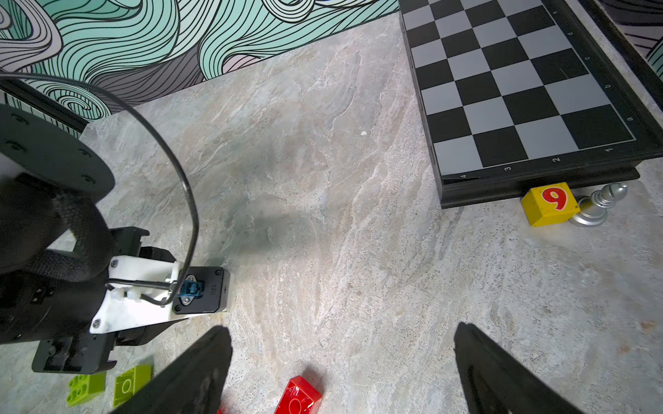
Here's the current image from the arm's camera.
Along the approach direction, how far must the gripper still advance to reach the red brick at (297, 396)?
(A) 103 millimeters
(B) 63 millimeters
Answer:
B
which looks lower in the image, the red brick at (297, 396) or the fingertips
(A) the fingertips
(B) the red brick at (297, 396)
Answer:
B
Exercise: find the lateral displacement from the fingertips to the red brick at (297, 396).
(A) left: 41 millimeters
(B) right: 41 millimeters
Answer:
A
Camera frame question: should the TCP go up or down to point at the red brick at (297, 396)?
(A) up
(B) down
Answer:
B
